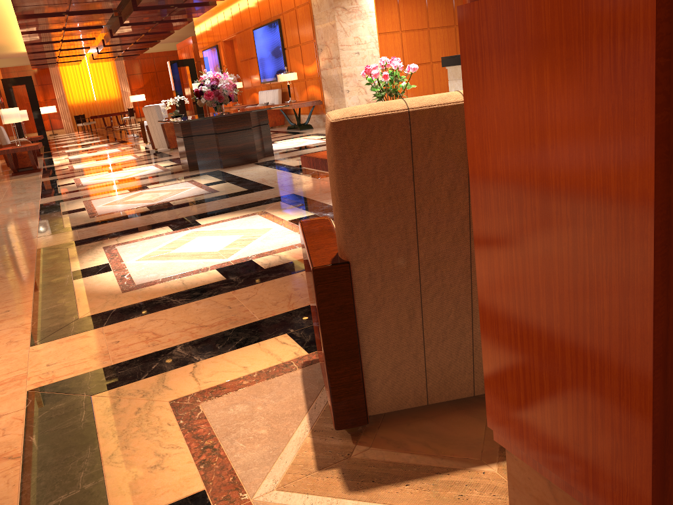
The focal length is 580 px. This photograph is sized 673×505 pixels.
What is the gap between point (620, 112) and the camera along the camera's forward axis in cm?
69

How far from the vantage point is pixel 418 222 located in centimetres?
153

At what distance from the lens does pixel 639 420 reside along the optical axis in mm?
772

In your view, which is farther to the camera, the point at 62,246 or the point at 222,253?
the point at 62,246

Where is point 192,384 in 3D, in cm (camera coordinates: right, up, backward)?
(-54, -59, -219)

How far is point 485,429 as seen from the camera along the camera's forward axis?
170 centimetres

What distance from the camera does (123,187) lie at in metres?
7.69

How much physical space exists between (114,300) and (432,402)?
7.05 feet

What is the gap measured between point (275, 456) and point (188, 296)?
1.62 meters

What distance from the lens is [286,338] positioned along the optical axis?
2.47 meters

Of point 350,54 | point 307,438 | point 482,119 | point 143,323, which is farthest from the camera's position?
point 350,54

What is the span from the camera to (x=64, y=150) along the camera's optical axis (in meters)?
17.2

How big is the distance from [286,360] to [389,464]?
78cm

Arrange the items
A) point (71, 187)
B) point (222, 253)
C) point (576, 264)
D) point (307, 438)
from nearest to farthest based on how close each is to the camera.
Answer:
point (576, 264) → point (307, 438) → point (222, 253) → point (71, 187)

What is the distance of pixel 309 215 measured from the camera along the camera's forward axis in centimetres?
469

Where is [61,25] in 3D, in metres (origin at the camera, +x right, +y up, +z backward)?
(-7.25, 5.37, -15.34)

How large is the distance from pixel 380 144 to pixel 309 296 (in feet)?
2.52

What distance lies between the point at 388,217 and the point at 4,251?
14.5 ft

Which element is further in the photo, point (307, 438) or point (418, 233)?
point (307, 438)

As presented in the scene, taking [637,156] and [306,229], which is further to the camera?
[306,229]

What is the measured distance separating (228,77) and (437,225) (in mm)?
7815

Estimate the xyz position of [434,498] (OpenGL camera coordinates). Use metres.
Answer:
(0.24, -0.67, -1.45)

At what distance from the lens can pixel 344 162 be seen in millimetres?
1441
